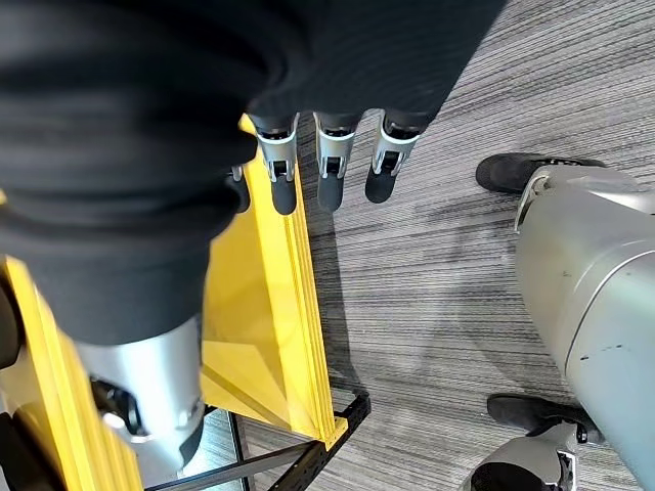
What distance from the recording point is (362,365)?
752mm

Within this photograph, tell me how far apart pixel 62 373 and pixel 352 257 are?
21.62 inches

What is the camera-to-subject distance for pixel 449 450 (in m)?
0.666

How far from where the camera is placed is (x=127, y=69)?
0.041 meters

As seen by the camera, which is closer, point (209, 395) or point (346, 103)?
point (346, 103)

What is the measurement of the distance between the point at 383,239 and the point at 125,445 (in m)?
0.538

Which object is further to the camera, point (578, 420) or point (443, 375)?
point (443, 375)

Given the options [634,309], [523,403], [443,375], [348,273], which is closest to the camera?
[634,309]

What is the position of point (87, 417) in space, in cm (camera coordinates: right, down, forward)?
(-19.3, 13.5, 27.8)

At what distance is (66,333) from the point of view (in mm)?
62

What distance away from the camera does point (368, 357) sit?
739 millimetres

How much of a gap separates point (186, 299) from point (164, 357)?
0.013 metres

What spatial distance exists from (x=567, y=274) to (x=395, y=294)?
0.516 metres

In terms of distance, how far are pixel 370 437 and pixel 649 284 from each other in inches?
29.93

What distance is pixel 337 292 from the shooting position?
2.493 ft

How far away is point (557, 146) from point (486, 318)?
0.300 metres

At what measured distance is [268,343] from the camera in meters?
0.646

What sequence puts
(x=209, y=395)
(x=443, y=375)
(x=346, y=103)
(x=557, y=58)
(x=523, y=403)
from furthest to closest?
1. (x=209, y=395)
2. (x=443, y=375)
3. (x=523, y=403)
4. (x=557, y=58)
5. (x=346, y=103)

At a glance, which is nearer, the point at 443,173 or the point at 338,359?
the point at 443,173

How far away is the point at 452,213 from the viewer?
592 millimetres

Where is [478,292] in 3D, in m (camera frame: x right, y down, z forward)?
(0.303, 0.056, 0.588)

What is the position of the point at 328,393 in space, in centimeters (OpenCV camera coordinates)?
(3.1, 25.5, 62.3)

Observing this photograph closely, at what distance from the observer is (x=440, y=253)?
0.614 m
